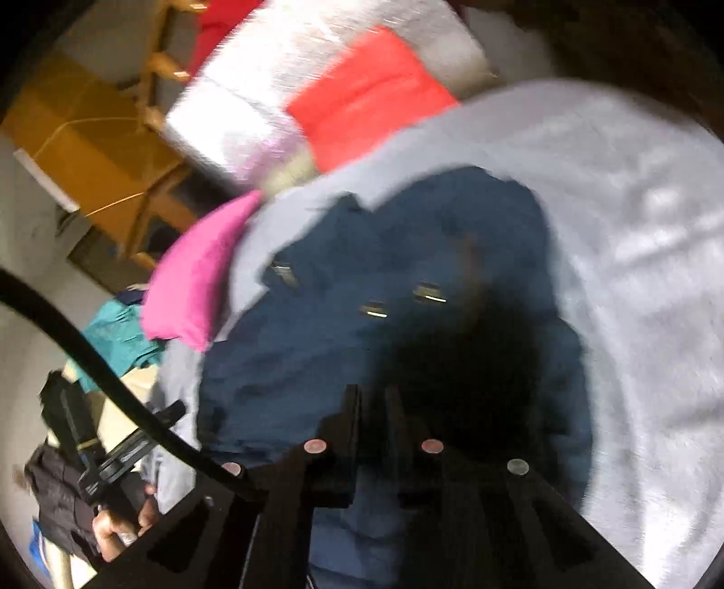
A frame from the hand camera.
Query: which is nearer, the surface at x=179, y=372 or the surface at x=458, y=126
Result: the surface at x=458, y=126
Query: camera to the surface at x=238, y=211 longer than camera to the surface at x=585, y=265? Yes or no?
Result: yes
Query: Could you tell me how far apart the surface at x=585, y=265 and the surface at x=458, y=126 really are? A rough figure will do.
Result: 36 cm
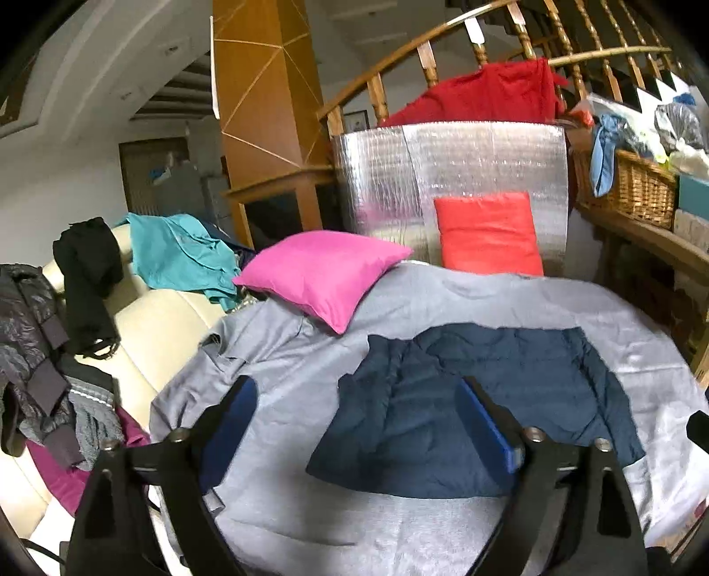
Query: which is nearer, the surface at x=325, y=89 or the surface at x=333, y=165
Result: the surface at x=333, y=165
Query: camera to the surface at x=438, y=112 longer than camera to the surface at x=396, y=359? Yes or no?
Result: yes
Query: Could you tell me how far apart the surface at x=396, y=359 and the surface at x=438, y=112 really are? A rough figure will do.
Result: 95 cm
